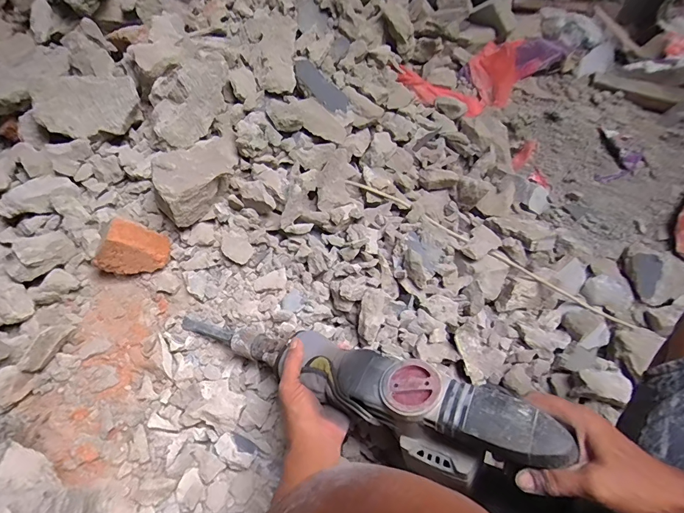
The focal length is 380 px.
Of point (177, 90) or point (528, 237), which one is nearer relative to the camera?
point (177, 90)

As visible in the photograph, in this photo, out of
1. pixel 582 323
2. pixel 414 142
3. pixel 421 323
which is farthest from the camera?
pixel 414 142

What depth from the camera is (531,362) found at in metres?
0.739

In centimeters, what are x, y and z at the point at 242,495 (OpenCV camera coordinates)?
(-14.2, 33.9, 53.4)

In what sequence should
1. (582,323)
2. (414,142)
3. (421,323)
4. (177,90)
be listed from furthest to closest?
1. (414,142)
2. (582,323)
3. (177,90)
4. (421,323)

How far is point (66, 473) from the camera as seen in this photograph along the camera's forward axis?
53.0cm

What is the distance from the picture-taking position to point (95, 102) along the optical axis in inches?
27.86

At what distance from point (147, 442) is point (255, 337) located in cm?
21.2

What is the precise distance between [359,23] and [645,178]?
0.862 m

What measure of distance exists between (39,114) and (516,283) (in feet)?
3.237

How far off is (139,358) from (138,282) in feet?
0.435

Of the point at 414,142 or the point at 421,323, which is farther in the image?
the point at 414,142

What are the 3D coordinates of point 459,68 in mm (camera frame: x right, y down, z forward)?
(351, -563, 1126)

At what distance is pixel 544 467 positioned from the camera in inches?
14.14

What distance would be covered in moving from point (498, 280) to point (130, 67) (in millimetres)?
850

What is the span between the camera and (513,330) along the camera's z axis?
0.780m

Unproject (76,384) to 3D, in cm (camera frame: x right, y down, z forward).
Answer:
(-41.2, 19.8, 58.4)

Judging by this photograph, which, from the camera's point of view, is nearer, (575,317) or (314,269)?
(314,269)

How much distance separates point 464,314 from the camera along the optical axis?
722 mm

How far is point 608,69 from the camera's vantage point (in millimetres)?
1186

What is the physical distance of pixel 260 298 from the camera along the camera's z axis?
26.48 inches

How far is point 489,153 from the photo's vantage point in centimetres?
92.4

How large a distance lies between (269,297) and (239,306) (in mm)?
53
